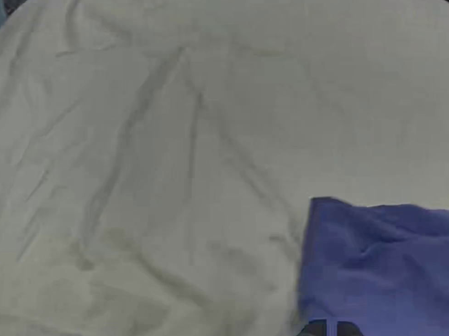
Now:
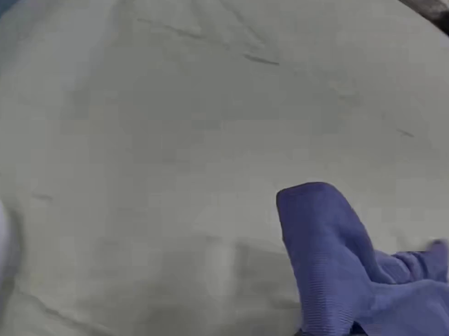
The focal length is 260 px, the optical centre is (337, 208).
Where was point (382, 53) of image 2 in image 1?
out of view
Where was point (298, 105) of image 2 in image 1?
[131, 69]
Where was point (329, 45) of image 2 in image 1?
[187, 5]
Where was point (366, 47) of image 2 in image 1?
out of view
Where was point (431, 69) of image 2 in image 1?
out of view
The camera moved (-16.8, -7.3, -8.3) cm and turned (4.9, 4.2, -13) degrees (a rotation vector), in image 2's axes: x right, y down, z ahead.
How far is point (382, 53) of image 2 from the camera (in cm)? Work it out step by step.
Same point in image 1: out of view, so can't triangulate
Estimated depth ≈ 45.8 cm
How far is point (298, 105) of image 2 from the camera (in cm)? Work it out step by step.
Same point in image 1: (131, 69)
Lens distortion: too large to triangulate
Estimated depth ≈ 29.3 cm
